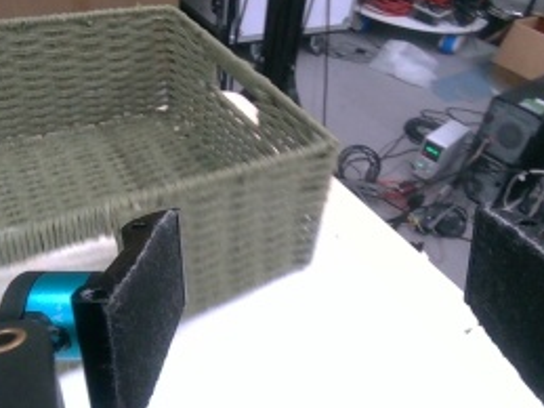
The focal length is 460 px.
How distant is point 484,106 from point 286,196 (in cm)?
217.6

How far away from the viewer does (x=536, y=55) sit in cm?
215.8

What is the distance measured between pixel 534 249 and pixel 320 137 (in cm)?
23.3

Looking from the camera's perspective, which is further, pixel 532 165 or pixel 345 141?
pixel 345 141

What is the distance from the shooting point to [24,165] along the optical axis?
1.370ft

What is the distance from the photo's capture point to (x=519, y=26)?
221.4cm

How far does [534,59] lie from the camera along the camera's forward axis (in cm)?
216.6

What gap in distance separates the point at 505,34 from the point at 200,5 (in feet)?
5.225

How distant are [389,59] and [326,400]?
2.362m

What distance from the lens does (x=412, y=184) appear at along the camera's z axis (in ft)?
5.232

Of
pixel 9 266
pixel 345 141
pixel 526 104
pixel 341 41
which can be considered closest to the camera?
pixel 9 266

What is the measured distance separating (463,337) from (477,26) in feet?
9.036

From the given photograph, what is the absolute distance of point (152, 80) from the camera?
48.2cm

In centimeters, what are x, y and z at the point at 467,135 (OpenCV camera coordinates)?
(68.8, -23.9, 160.4)

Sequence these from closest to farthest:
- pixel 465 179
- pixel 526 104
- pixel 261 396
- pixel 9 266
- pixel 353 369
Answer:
pixel 9 266, pixel 261 396, pixel 353 369, pixel 526 104, pixel 465 179

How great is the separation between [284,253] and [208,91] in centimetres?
18.2

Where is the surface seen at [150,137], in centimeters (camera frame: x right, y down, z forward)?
(-12.5, -6.7, 47.2)

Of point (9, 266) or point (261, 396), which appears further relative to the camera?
point (261, 396)

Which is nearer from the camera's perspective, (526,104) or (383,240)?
(383,240)

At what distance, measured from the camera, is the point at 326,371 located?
30.6 centimetres

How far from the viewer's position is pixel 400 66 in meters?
2.377

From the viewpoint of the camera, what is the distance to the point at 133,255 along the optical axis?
3.13 inches

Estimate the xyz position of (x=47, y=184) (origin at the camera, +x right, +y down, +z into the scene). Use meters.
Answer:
(-0.198, -0.017, 0.405)
